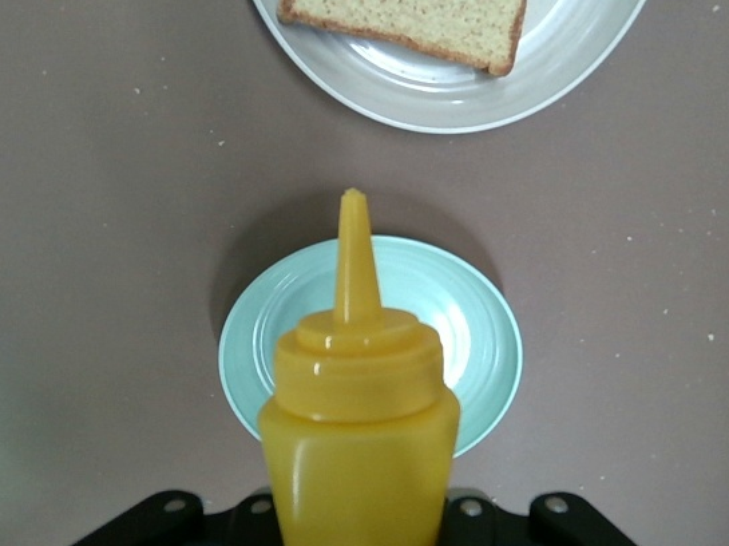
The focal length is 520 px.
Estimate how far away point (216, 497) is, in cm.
42.6
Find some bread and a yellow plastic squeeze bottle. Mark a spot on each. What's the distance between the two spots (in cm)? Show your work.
Bread: at (452, 8), depth: about 24.4 cm
Yellow plastic squeeze bottle: at (357, 423), depth: about 9.6 cm
Difference in the image plane: about 15.8 cm
Depth difference = 24.4 - 9.6 = 14.8 cm
Distance = sqrt(difference in the image plane^2 + depth difference^2) = sqrt(15.8^2 + 14.8^2) = 21.6 cm
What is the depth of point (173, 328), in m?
0.345
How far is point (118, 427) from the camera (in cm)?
38.4
